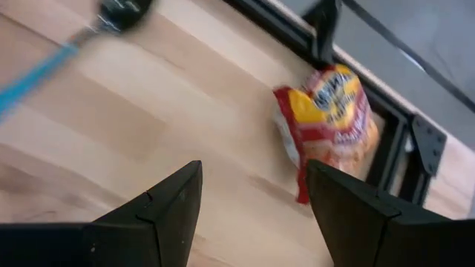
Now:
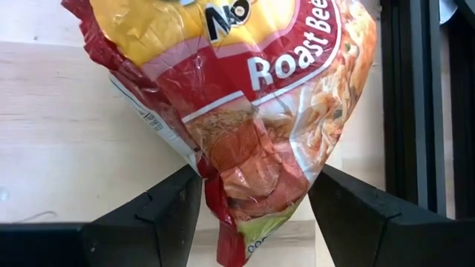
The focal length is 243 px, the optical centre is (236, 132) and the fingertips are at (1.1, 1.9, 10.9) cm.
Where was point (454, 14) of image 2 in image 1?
[412, 150]
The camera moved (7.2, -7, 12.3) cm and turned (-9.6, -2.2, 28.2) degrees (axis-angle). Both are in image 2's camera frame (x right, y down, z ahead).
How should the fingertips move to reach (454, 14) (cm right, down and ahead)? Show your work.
Match in image 1: (412, 150)
Lens distortion: too large to triangulate
Depth ≈ 15.3 cm
Right of the camera ≈ 13.9 cm
Down from the camera ≈ -7.5 cm
Offset = (right, down, depth) - fingertips = (13.9, -7.5, 15.3) - (1.1, 1.9, 10.9) = (12.8, -9.4, 4.4) cm
Would the fingertips close on that exact spot? no
